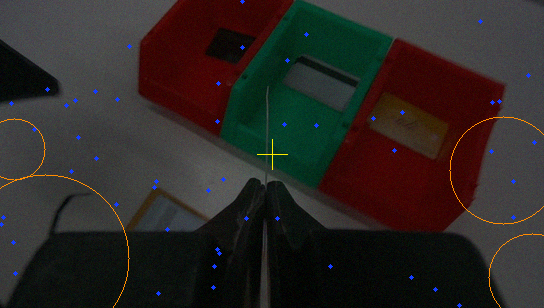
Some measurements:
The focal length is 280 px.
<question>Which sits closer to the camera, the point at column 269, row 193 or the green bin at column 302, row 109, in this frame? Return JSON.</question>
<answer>{"result": "point at column 269, row 193"}</answer>
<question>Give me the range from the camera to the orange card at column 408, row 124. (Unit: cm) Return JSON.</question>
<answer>{"result_cm": 34.0}</answer>
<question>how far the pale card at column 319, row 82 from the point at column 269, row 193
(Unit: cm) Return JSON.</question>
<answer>{"result_cm": 27.0}</answer>
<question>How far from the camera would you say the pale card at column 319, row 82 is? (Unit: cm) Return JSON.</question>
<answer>{"result_cm": 36.0}</answer>
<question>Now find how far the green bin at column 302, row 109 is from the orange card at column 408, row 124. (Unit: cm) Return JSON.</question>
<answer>{"result_cm": 13.2}</answer>
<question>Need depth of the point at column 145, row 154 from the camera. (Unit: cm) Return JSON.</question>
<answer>{"result_cm": 33.7}</answer>
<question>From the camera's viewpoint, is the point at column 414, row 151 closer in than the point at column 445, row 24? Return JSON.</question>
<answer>{"result": true}</answer>
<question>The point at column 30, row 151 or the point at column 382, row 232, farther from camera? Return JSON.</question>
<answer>{"result": "point at column 30, row 151"}</answer>
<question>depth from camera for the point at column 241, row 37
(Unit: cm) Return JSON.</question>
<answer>{"result_cm": 38.4}</answer>
